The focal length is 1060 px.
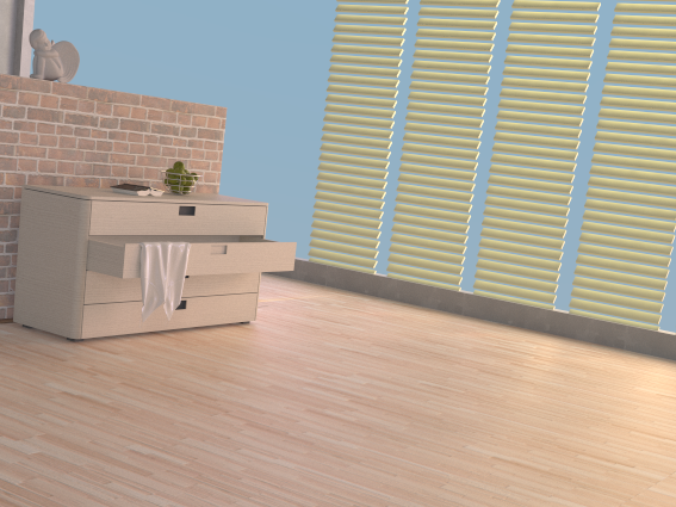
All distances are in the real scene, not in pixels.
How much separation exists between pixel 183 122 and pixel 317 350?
1.38 meters

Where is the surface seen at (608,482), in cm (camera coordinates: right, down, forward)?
(85, 72, 327)

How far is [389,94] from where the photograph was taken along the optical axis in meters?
6.81

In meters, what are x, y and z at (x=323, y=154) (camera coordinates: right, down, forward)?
(-0.09, -0.66, 7.14)

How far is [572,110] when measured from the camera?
6.09 m

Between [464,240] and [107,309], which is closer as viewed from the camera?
[107,309]

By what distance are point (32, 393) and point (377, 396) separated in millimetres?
1283

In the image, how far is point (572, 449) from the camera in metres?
3.62

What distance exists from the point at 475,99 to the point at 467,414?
9.74 feet

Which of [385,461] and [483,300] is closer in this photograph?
[385,461]

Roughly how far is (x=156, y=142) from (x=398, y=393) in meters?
1.90

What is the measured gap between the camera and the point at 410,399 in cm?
410

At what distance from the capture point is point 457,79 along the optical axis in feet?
21.4

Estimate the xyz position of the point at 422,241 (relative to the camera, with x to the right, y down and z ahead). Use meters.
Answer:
(0.54, -0.07, 6.69)

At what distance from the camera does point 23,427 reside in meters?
3.16

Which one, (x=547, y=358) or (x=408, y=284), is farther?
(x=408, y=284)

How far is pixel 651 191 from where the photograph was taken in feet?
19.1

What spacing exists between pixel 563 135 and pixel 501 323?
45.9 inches

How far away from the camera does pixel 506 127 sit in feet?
20.8

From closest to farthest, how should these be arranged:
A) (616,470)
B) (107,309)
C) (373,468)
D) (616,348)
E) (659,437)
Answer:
(373,468) → (616,470) → (659,437) → (107,309) → (616,348)

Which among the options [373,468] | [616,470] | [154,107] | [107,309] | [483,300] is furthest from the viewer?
[483,300]

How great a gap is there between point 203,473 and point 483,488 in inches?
32.2

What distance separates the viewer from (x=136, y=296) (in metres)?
4.64
